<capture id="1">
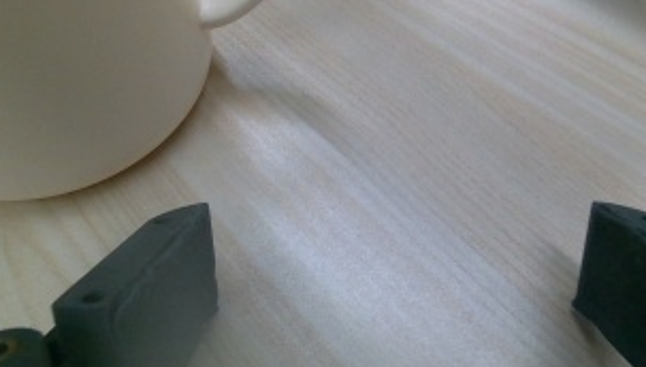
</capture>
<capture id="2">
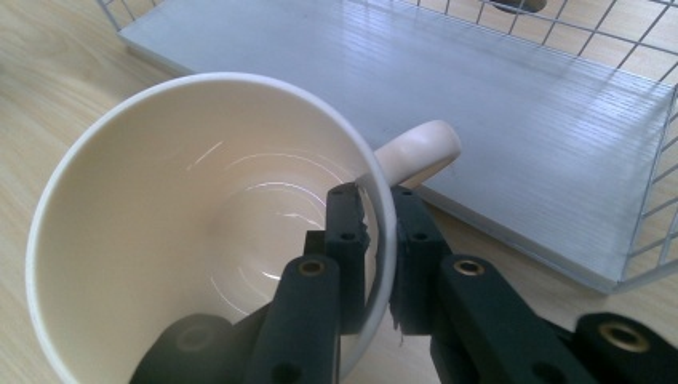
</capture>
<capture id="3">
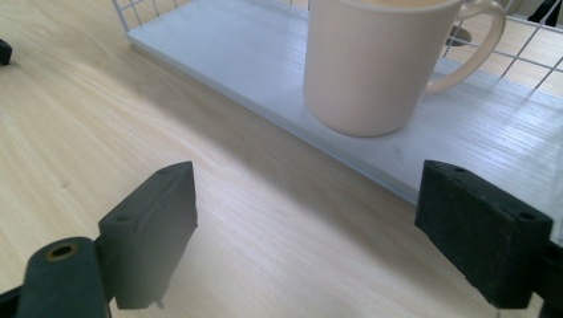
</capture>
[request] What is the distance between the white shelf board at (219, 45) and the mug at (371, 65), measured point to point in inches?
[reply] 7.0 inches
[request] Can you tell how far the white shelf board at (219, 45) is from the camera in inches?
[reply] 11.2 inches
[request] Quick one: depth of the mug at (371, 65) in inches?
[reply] 6.3 inches
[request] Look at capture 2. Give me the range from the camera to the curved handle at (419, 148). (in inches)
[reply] 5.0 inches
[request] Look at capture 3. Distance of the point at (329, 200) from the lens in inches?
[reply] 7.6 inches
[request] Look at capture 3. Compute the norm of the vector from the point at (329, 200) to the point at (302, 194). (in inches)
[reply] 0.8 inches
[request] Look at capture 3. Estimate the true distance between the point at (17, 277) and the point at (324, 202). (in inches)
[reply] 7.4 inches
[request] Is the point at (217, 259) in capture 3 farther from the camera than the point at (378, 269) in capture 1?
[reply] yep
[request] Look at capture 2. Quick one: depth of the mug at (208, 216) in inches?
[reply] 6.8 inches
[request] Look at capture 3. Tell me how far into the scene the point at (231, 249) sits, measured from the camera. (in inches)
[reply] 6.8 inches
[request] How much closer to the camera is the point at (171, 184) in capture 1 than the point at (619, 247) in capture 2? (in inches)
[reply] 2.0 inches
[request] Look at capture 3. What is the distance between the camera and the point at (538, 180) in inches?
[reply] 7.2 inches
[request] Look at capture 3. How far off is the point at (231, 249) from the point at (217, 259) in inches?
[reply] 0.4 inches
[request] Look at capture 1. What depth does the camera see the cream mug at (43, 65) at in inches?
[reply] 3.7 inches
